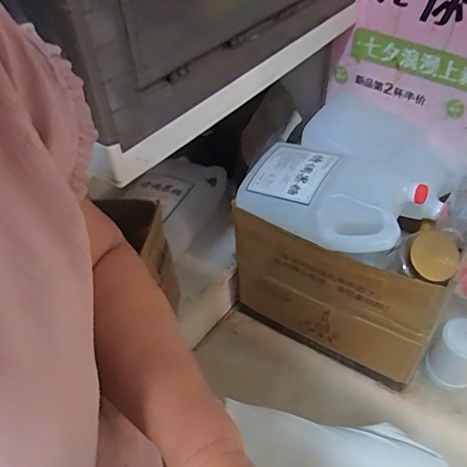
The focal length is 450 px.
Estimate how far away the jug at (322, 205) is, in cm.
82.4
